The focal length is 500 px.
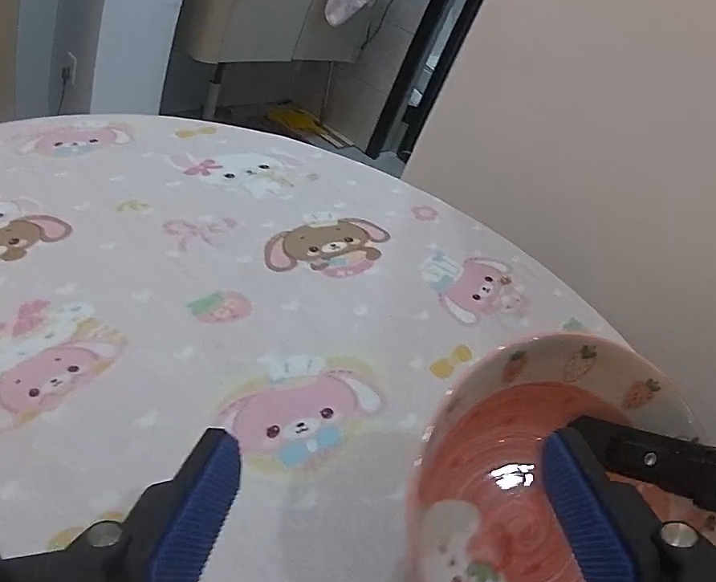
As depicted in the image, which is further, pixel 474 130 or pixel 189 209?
pixel 474 130

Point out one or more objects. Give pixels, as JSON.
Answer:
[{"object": "bowl", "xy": [494, 533]}]

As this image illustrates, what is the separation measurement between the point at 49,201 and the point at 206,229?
10.5cm

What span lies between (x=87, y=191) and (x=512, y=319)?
29.1 cm

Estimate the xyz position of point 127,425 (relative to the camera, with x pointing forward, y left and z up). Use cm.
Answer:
(17.8, 9.3, -5.3)

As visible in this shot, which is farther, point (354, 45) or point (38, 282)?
point (354, 45)

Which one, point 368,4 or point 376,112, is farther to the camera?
point 376,112

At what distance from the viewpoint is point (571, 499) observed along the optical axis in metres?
0.08

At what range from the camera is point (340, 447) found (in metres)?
0.21

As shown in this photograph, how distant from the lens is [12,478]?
14.1 centimetres

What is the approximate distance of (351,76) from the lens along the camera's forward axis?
207.8 cm

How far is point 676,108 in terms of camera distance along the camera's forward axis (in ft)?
1.17

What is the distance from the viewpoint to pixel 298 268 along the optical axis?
0.29 metres

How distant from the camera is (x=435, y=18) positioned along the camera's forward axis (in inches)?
70.57

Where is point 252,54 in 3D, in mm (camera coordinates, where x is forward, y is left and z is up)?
(1475, 357, 780)

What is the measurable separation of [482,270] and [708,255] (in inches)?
9.32

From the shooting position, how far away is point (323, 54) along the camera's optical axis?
170.5 cm

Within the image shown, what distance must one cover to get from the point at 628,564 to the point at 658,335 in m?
0.46
